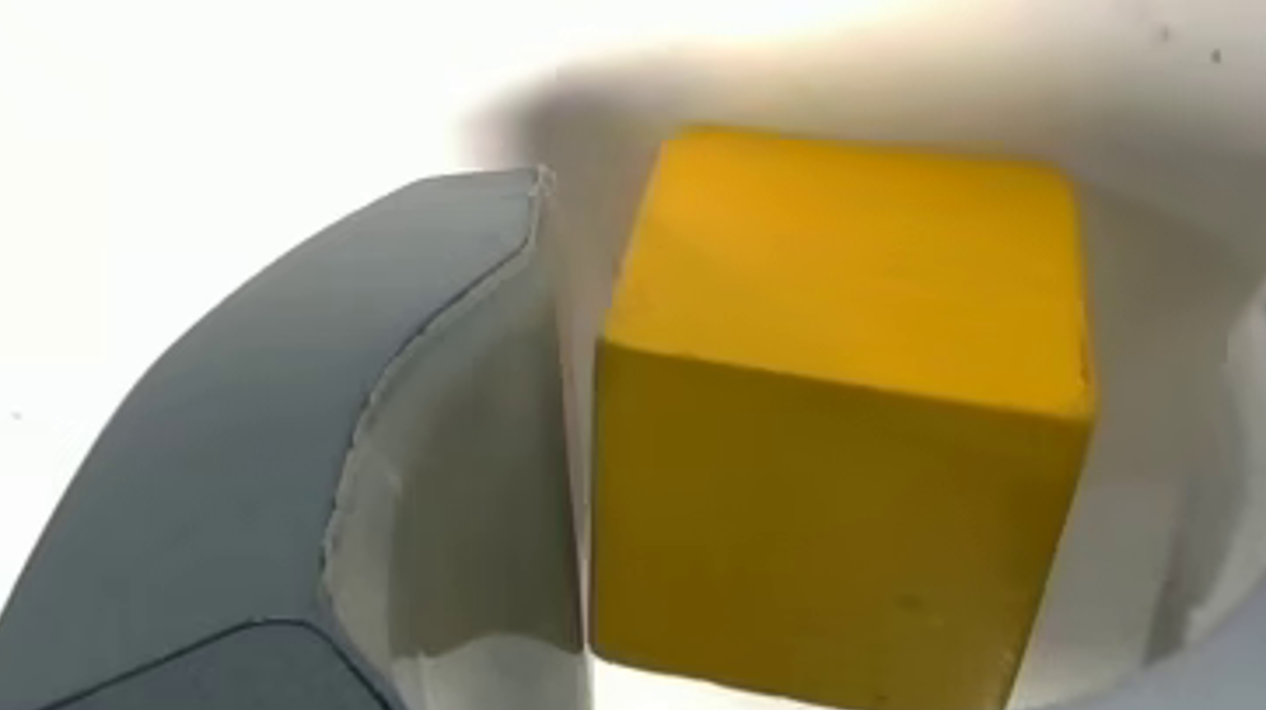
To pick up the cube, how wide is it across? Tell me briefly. About 1.5 in, judging by the image.
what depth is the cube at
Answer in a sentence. I'd estimate 4.3 in.
